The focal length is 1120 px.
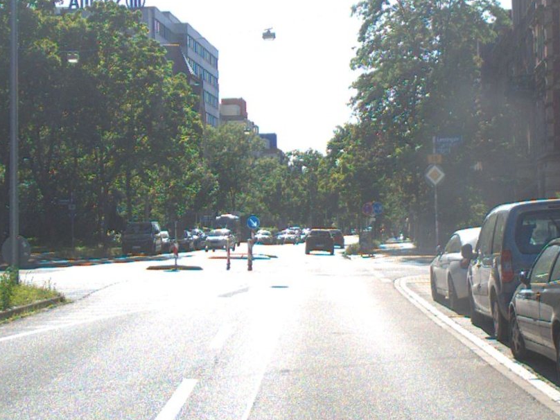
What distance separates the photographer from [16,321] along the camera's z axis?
17678 millimetres

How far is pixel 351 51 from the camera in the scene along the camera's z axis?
7734 cm

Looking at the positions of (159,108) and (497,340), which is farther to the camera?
(159,108)

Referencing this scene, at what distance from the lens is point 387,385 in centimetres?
1094

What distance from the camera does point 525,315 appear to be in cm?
1265

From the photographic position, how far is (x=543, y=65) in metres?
52.6

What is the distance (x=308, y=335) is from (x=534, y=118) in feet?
147

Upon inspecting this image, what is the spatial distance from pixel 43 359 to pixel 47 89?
4631 centimetres

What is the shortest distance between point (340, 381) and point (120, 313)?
8534 mm

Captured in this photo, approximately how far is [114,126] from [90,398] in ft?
191

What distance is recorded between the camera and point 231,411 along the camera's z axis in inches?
370

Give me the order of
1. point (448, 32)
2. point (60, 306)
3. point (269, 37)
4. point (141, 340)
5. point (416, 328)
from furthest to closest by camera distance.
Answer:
point (448, 32) > point (269, 37) > point (60, 306) > point (416, 328) > point (141, 340)

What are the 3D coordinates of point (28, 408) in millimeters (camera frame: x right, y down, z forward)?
(-2111, 1593, 9436)

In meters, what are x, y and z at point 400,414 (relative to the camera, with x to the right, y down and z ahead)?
(1.00, 1.62, 9.28)

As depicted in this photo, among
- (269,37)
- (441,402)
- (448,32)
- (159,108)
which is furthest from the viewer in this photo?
(448,32)

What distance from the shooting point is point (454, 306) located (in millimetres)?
20518

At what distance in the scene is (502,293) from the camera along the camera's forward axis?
14.9 m

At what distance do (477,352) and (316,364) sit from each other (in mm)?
2507

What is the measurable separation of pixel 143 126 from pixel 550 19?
947 inches

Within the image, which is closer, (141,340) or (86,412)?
(86,412)

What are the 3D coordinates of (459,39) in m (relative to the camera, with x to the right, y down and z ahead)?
(11.14, -10.12, 69.33)

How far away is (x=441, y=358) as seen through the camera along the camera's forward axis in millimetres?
13055
